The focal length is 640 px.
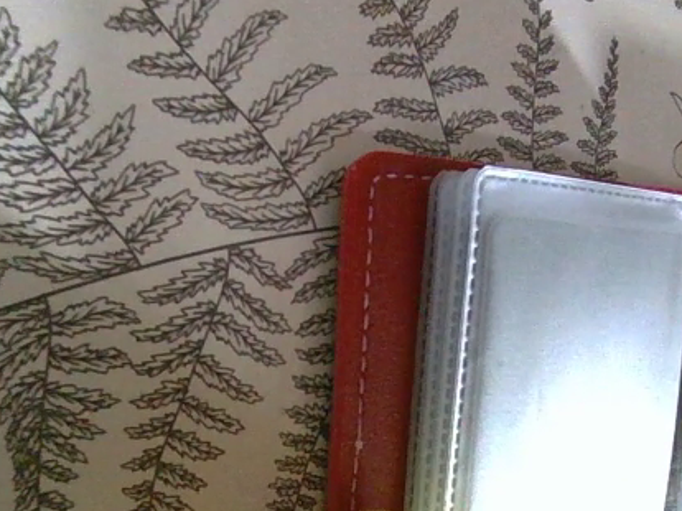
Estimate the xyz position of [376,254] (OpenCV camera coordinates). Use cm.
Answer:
(0.5, 0.0, 9.2)

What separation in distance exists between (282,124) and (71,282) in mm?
34

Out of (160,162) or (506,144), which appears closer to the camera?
(160,162)

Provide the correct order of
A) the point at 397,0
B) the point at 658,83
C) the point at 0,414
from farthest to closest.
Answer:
the point at 658,83
the point at 397,0
the point at 0,414

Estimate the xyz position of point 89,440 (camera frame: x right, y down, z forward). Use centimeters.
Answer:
(-3.1, 2.3, 7.6)

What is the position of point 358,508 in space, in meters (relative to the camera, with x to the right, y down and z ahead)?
(0.003, 0.037, 0.091)

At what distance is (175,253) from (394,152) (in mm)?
35

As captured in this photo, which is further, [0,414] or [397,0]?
[397,0]

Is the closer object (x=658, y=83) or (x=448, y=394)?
(x=448, y=394)

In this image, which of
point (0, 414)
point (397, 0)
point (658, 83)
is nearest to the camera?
point (0, 414)

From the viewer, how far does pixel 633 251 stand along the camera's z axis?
0.345 ft

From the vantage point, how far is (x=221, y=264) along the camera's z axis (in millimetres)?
84

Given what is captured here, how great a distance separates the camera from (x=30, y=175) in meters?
0.072

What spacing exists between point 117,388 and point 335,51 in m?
0.054

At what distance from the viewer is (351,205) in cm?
9.0

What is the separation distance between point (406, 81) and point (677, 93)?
66 mm

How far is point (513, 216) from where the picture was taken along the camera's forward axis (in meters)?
0.091

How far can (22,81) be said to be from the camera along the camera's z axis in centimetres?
7.2

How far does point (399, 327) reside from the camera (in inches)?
3.67

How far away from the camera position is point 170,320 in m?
0.080

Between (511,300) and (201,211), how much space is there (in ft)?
0.147

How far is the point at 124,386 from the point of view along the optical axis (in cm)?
7.8

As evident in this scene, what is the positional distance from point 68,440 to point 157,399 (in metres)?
0.011
